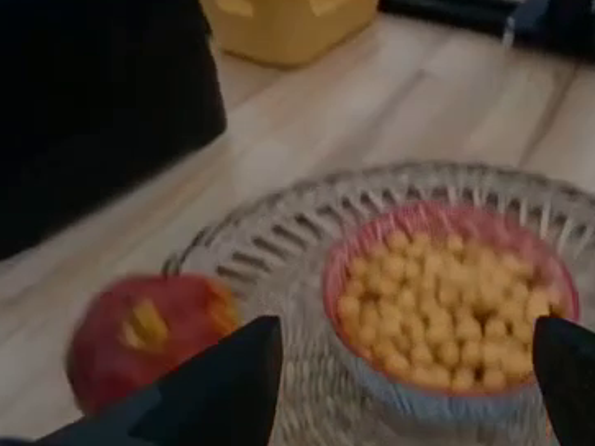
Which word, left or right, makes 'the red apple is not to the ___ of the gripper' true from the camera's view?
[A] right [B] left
A
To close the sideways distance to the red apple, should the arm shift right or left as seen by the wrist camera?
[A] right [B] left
B
